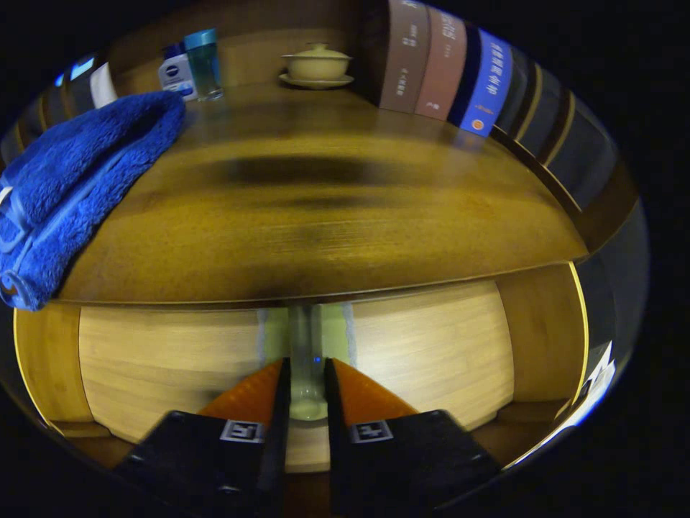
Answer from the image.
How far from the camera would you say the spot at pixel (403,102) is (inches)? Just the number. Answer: 6.7
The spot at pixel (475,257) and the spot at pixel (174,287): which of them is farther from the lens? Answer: spot at pixel (475,257)
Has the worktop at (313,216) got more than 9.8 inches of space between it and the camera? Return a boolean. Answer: false
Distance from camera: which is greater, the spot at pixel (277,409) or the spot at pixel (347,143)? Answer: spot at pixel (347,143)
